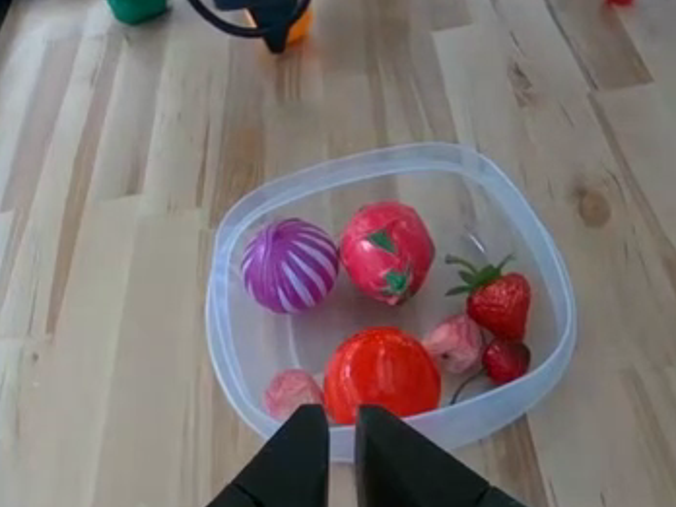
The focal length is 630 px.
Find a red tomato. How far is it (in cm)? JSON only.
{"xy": [381, 371], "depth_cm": 28.8}
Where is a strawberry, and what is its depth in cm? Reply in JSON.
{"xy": [498, 292], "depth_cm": 31.7}
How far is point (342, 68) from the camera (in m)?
0.491
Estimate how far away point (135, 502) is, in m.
0.321
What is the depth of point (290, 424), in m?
0.097
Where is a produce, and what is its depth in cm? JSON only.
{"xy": [292, 251], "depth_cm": 31.9}
